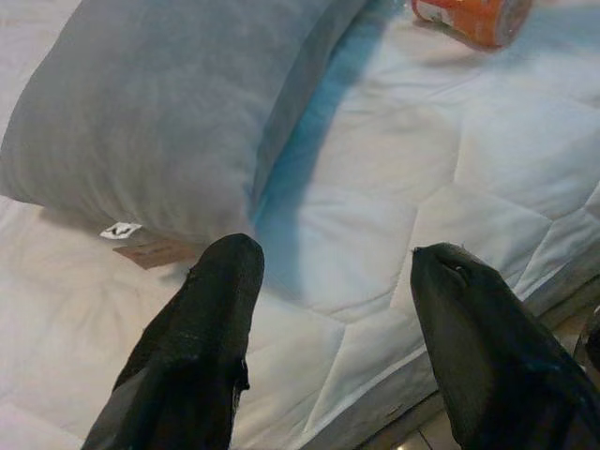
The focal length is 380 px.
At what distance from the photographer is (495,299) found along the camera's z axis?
7.1 centimetres

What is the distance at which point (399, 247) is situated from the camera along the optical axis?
0.959 ft

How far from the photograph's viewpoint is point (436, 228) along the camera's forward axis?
0.29 metres

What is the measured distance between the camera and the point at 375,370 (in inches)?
11.76

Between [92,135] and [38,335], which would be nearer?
[92,135]

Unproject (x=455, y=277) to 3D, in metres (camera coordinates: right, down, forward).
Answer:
(0.032, 0.011, 0.081)

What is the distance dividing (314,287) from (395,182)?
0.351ft

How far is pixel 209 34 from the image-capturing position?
229mm

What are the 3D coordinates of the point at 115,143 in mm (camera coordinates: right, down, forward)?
(-103, -46, 208)

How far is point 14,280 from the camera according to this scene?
1.107 ft

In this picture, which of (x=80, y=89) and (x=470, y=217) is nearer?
(x=80, y=89)

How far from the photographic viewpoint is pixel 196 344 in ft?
0.20

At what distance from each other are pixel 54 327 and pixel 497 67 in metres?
0.43

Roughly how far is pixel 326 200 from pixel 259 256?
0.691 ft

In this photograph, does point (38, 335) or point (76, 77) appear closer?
point (76, 77)

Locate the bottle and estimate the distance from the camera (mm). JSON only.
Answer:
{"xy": [472, 14], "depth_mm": 337}

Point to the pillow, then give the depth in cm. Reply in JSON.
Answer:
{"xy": [158, 103], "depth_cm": 20.7}

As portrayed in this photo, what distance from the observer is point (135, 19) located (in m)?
0.23

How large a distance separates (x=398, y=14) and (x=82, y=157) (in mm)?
346
